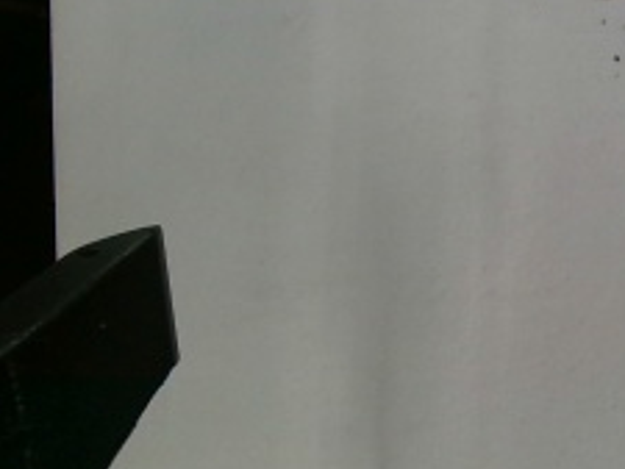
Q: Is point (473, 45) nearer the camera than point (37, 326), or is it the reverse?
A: point (37, 326)
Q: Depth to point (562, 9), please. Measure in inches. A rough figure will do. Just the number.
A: 7
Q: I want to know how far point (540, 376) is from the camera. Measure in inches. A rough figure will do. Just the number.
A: 8
